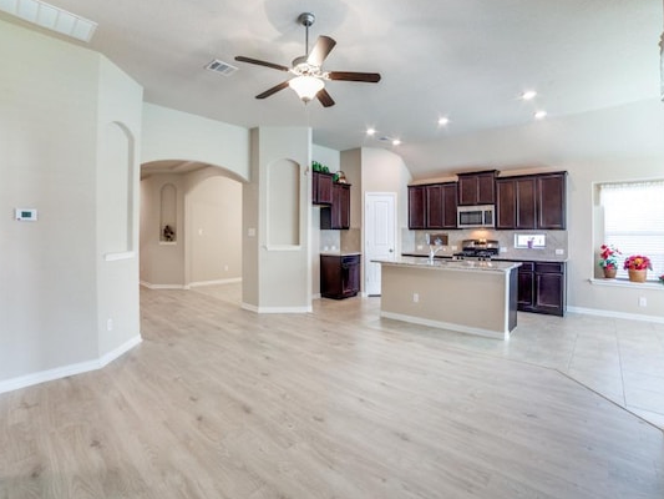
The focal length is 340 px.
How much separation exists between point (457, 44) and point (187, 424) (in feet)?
12.8

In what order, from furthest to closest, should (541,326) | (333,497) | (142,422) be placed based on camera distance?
(541,326) → (142,422) → (333,497)

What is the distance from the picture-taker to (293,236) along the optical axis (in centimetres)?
588

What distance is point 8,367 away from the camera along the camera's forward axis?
2976 millimetres

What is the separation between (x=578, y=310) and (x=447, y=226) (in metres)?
2.63

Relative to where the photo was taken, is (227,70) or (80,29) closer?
(80,29)

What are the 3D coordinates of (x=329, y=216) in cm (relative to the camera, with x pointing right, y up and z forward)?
(-5, 70, 701)

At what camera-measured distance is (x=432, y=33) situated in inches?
114

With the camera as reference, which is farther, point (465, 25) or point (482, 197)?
point (482, 197)

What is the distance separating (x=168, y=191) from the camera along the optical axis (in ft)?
27.4

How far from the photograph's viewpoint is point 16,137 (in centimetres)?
290

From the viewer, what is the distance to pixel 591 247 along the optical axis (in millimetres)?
5847

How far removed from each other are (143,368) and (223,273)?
5654 millimetres

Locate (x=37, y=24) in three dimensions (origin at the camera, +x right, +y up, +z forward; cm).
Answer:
(-252, 193, 277)

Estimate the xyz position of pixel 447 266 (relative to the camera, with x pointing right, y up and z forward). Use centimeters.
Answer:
(162, -22, 481)

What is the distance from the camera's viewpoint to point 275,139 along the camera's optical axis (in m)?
5.60

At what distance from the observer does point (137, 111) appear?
12.9 ft

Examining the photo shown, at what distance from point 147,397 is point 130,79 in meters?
3.36

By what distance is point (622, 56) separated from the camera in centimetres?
331

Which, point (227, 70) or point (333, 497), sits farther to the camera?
point (227, 70)

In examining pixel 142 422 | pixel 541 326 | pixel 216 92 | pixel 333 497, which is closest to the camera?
pixel 333 497

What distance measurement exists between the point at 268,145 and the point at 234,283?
4.44 metres

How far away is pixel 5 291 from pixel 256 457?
2643 mm
